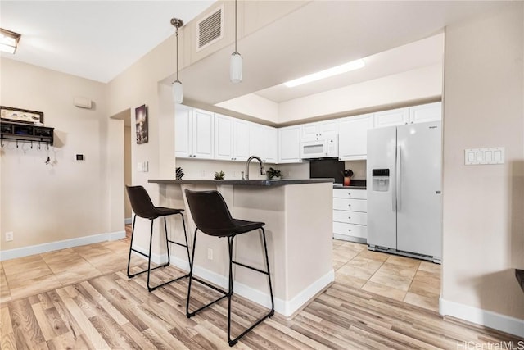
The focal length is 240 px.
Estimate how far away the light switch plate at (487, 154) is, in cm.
163.6
